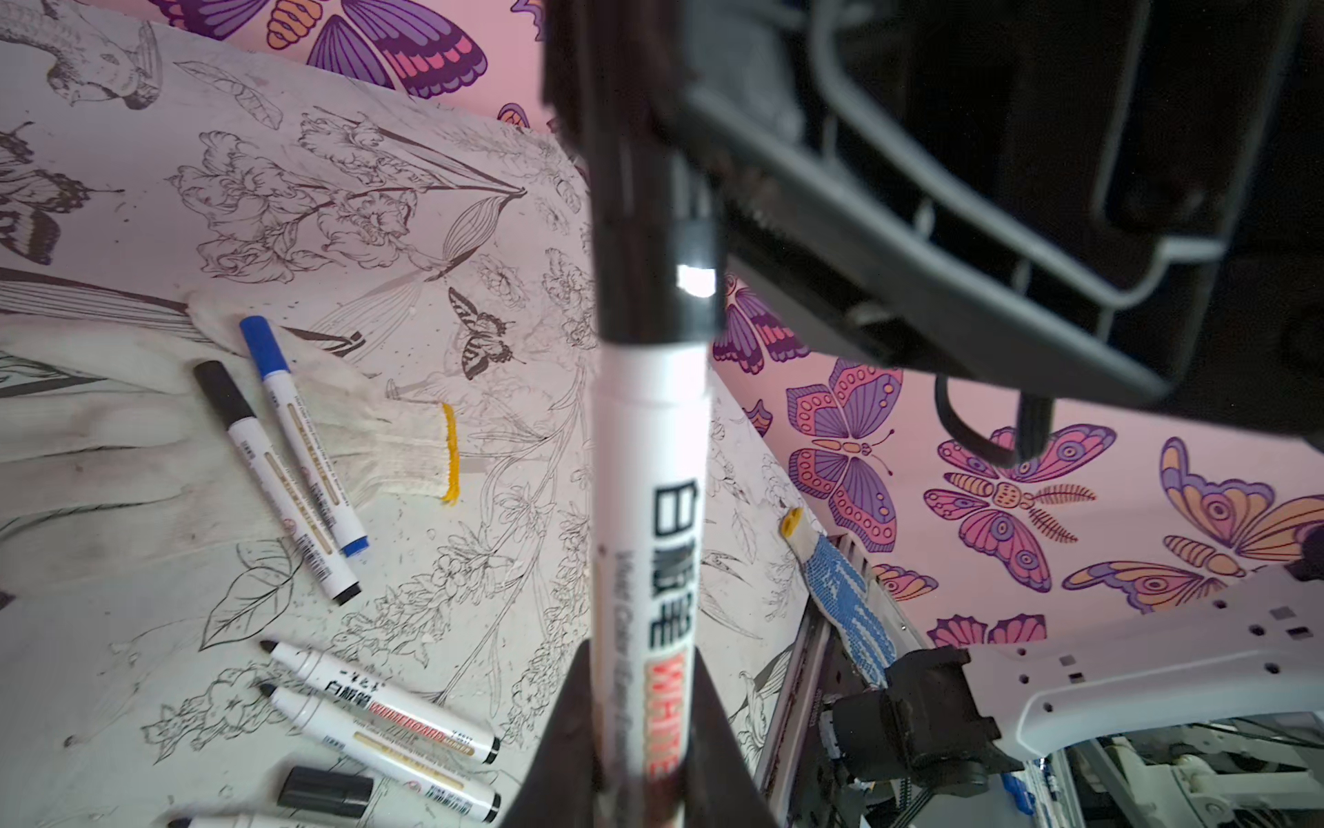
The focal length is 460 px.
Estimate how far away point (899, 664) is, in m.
0.400
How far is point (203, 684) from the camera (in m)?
0.199
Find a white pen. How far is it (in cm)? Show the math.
Pixel: (328, 674)
Endpoints: (260, 642), (497, 753)
Size in pixels = sqrt((497 - 260)**2 + (753 - 642)**2) = 262 px
Physical size ~ 12.7 cm
Distance = focal length * physical size / size in pixels = 460 * 12.7 / 262 = 22.3 cm
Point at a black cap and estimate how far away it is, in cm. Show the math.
Pixel: (214, 377)
Endpoints: (203, 362), (238, 419)
Size in pixels = sqrt((238 - 203)**2 + (419 - 362)**2) = 67 px
Physical size ~ 3.3 cm
Distance = focal length * physical size / size in pixels = 460 * 3.3 / 67 = 22.7 cm
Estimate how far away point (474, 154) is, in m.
0.547
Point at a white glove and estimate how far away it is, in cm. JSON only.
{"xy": [126, 481], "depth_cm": 20.5}
